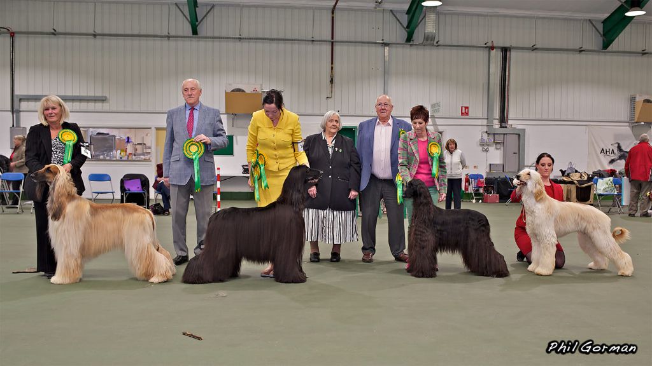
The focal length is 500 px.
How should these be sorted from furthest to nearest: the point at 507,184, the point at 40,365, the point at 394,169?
the point at 507,184
the point at 394,169
the point at 40,365

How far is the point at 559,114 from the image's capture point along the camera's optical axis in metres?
15.9

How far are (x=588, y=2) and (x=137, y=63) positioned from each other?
13.4 metres

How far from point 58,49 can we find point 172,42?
3.22m

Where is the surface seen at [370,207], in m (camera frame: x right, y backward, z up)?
(0.47, -5.27, -0.26)

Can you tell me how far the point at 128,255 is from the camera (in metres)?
4.09

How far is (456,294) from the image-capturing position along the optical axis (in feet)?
12.6

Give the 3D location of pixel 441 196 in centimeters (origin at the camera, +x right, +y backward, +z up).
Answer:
(114, -492, -13)

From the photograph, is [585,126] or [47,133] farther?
[585,126]

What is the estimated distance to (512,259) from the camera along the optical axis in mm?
5488

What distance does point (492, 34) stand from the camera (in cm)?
1552

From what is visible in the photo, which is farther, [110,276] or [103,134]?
[103,134]

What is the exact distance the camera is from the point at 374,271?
4.79 m

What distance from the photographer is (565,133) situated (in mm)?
15992

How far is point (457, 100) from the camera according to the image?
1559cm

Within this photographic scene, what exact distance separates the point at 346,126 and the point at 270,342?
12808 mm

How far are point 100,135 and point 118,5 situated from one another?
3.80m

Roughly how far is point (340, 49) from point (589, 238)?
11448 millimetres

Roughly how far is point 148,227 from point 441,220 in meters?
2.53

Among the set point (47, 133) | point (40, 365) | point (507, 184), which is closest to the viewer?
point (40, 365)

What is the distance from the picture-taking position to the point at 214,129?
4926 mm

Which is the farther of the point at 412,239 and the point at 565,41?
the point at 565,41

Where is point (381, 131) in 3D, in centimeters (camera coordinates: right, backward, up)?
(58, -524, 54)
